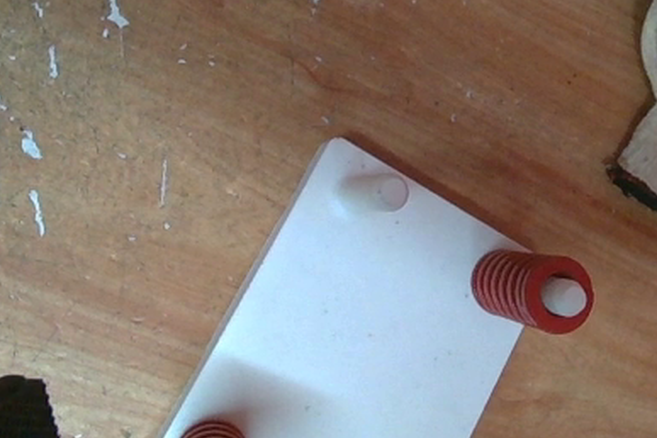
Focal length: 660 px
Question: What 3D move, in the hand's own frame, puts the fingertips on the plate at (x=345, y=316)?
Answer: 0.8 centimeters to the left, 10.8 centimeters down and 15.4 centimeters forward.

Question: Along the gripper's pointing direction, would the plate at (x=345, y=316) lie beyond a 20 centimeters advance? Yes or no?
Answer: No.

